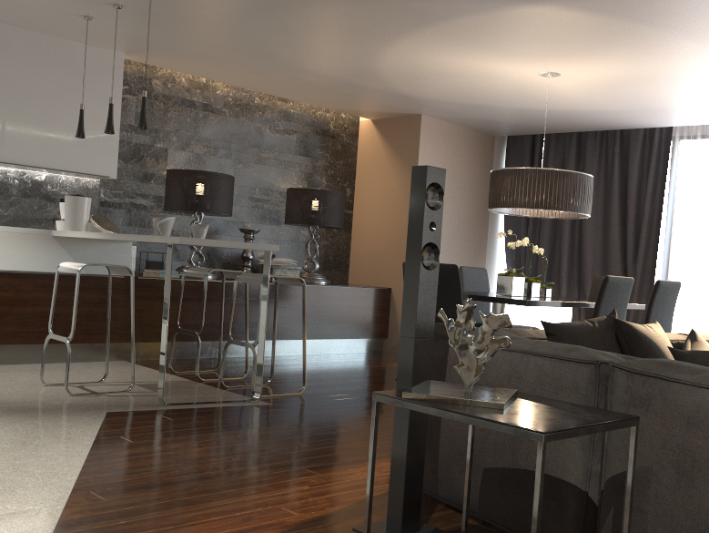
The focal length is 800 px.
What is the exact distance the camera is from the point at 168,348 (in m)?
6.86

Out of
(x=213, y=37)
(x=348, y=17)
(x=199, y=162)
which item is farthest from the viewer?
(x=199, y=162)

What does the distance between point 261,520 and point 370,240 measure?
6.04 metres

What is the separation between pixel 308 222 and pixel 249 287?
3.29 ft

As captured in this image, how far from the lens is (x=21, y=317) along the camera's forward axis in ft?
19.8

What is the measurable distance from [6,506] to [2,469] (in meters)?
0.49

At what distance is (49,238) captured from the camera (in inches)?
242

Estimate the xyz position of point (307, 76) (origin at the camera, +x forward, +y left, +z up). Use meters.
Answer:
(7.02, 0.40, 1.64)

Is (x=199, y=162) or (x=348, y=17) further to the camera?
(x=199, y=162)

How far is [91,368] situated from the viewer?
6105mm

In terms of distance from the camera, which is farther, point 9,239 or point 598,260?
point 598,260

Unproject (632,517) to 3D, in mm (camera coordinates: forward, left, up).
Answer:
(2246, -803, -729)

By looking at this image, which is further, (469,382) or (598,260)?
(598,260)

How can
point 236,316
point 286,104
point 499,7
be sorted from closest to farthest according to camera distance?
point 499,7 → point 236,316 → point 286,104

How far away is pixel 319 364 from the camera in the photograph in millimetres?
7128

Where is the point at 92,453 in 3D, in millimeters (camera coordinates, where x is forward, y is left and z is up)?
(3647, 1155, -828)

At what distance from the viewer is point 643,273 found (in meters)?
8.18

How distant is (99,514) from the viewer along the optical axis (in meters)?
2.82

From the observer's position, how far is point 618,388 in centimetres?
236

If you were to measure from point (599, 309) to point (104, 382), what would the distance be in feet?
11.0

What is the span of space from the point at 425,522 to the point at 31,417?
7.84ft

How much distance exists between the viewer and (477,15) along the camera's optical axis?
492 cm

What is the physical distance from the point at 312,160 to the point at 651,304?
4176 millimetres
